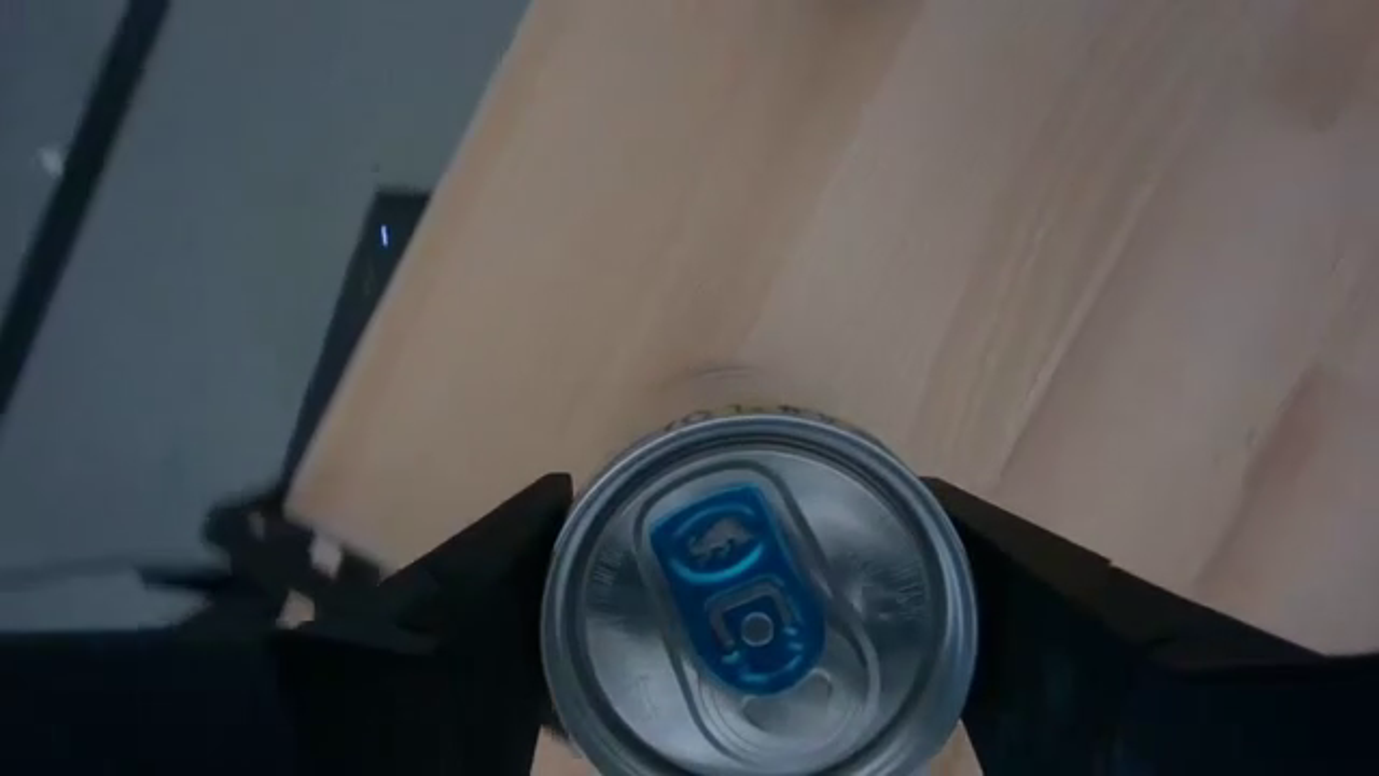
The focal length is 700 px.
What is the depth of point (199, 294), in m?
1.225
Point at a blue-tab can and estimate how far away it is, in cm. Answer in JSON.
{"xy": [759, 613], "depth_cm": 8.2}
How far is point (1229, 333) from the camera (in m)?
0.350
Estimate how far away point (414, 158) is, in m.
1.194
